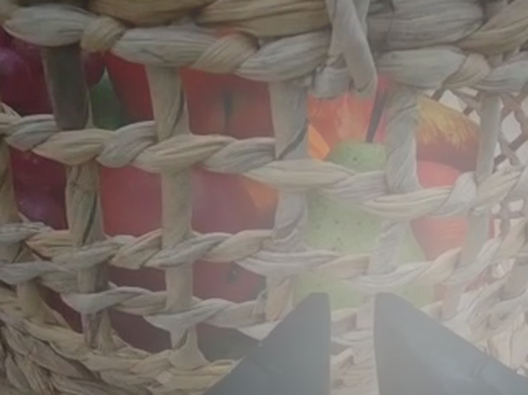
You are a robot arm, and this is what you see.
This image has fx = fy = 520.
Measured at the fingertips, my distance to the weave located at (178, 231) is 4.2 centimeters.
